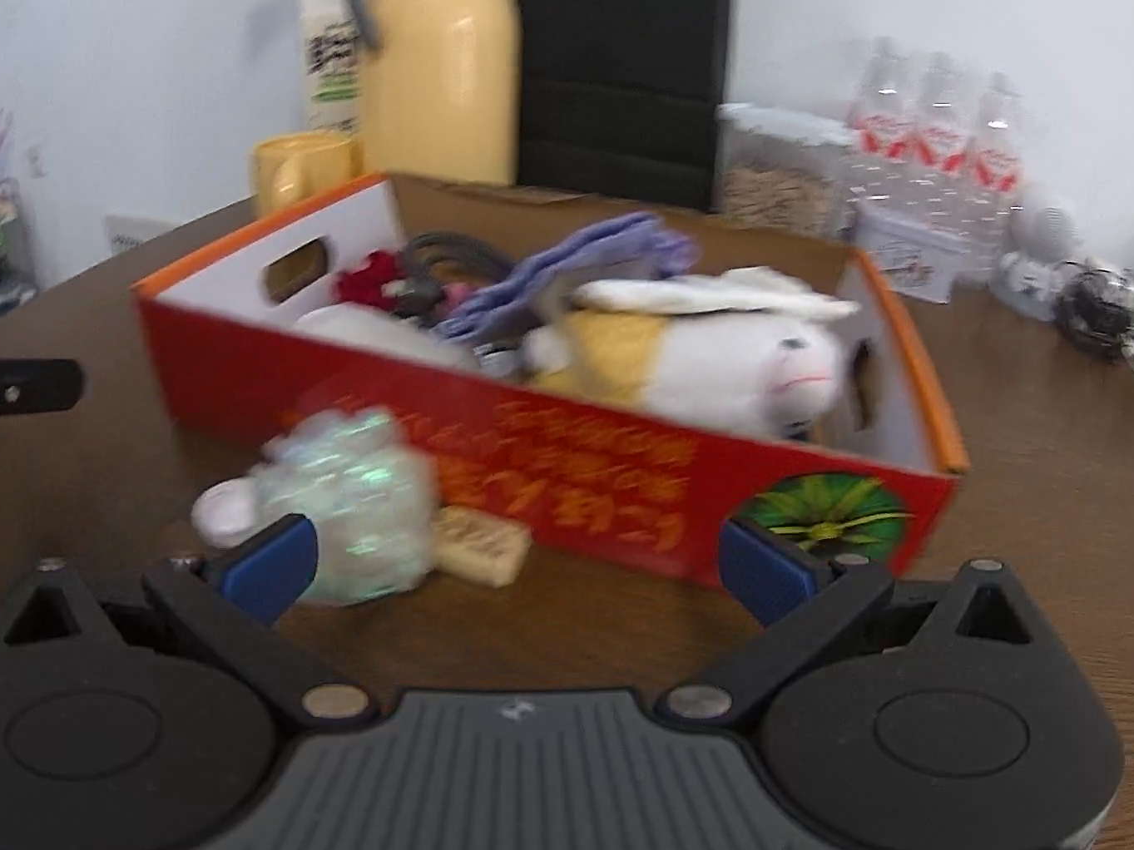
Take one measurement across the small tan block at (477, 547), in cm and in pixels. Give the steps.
True span ≈ 2.5 cm
Opposite edges: (467, 580), (488, 514)
Apparent span = √((488 − 467)² + (580 − 514)²) = 69 px
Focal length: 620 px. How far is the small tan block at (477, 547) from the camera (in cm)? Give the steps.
Depth = focal length × true span / apparent span = 620 × 2.5 / 69 = 22.5 cm
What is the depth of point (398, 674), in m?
0.175
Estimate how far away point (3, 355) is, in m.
0.325
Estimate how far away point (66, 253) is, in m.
1.283
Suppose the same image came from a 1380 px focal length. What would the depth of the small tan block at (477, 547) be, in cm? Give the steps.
Depth = focal length × true span / apparent span = 1380 × 2.5 / 69 = 50.0 cm
